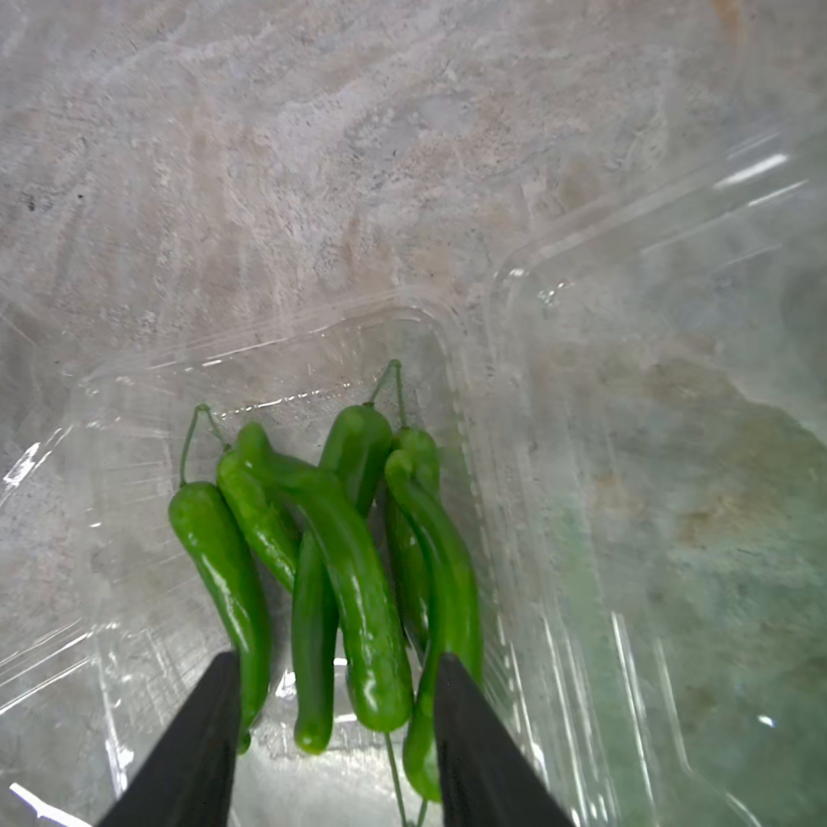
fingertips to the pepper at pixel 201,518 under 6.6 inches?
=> Yes.
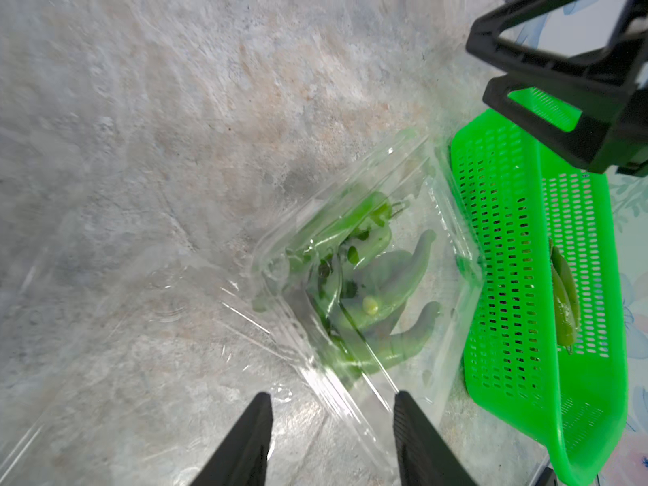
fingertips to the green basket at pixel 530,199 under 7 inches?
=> No.
